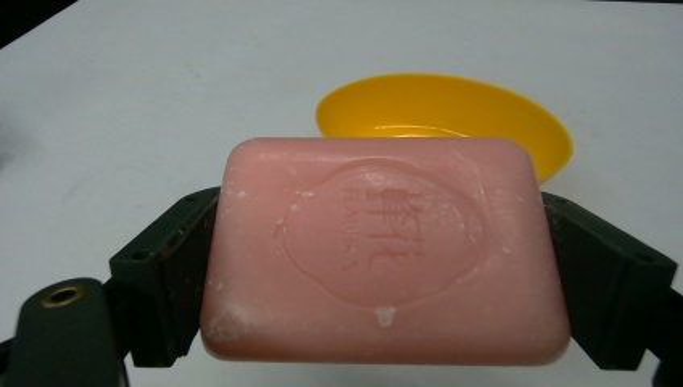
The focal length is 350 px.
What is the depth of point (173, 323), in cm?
6.9
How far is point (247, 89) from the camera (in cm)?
31.4
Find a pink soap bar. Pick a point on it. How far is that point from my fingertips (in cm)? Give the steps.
Where the fingertips would meet: at (368, 213), depth ≈ 11.2 cm
Pink soap bar: at (382, 262), depth ≈ 7.1 cm
Ahead = object depth - fingertip depth = 7.1 - 11.2 = -4.1 cm
Right of the fingertips ≈ 0.0 cm
Down from the fingertips ≈ 0.7 cm
Distance = sqrt(ahead^2 + right^2 + down^2) = sqrt((-4.1)^2 + 0.0^2 + 0.7^2) = 4.2 cm
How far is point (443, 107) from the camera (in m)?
0.204
